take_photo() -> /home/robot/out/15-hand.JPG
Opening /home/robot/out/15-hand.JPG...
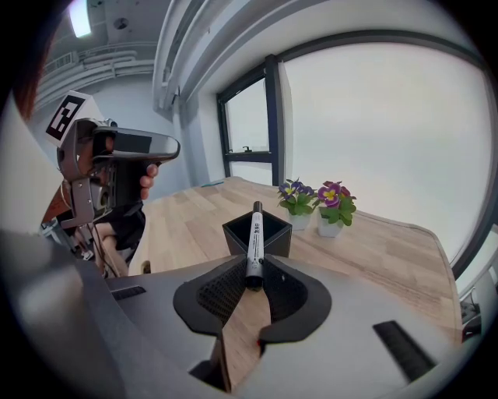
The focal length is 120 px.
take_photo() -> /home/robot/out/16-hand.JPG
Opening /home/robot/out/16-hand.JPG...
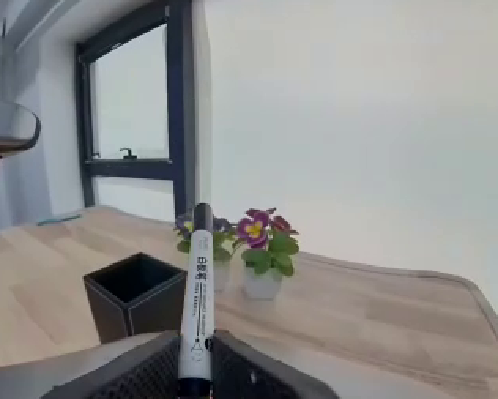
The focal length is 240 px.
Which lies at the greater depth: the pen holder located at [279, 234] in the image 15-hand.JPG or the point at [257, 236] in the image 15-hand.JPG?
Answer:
the pen holder located at [279, 234] in the image 15-hand.JPG
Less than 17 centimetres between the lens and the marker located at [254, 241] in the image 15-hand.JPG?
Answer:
yes
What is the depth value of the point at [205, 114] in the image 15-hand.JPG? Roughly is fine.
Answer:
about 125 centimetres
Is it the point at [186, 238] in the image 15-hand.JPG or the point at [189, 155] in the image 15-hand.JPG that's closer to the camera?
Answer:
the point at [186, 238] in the image 15-hand.JPG
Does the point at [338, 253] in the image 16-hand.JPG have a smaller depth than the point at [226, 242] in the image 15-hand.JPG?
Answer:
no
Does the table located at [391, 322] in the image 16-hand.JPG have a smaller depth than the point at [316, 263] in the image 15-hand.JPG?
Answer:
no
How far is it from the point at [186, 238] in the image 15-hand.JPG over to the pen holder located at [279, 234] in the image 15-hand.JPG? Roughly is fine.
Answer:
about 31 centimetres
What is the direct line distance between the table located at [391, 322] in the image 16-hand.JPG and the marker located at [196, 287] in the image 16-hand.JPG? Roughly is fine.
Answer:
about 37 centimetres
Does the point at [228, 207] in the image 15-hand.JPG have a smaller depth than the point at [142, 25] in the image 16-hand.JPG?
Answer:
yes
